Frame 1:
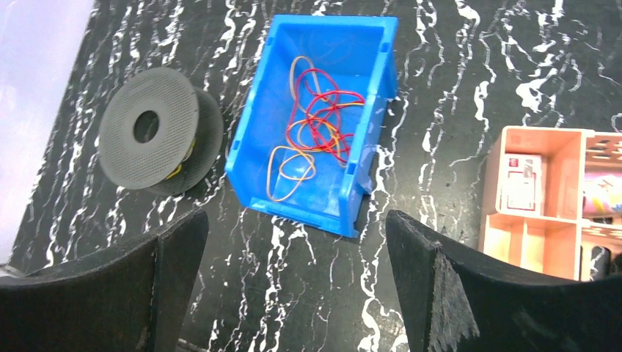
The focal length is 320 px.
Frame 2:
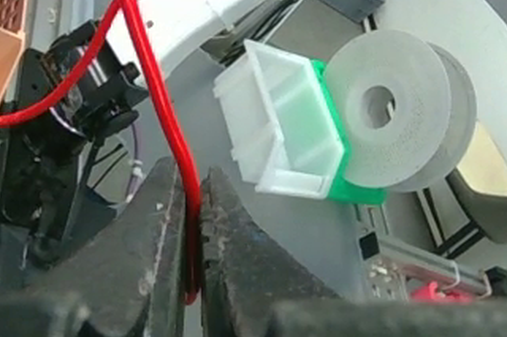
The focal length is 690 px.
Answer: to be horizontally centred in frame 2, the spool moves left.
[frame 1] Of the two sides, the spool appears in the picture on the left.
